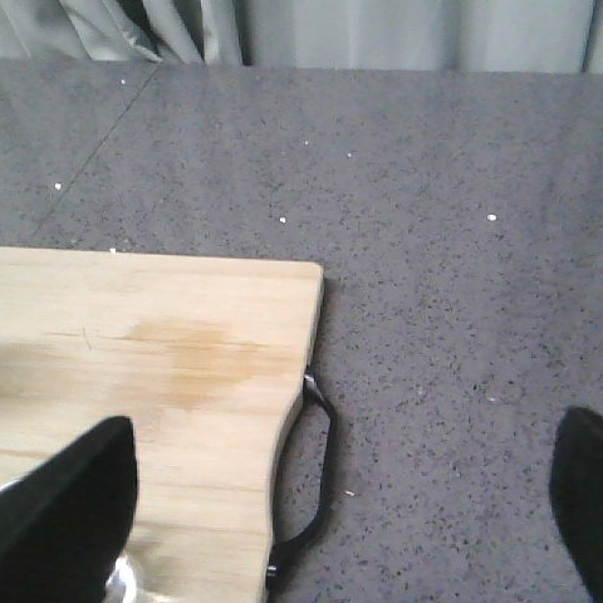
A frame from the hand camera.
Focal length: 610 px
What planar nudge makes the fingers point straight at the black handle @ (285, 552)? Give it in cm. Left 2.8 cm, then down 12.8 cm
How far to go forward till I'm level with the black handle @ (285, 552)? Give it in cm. 11.0 cm
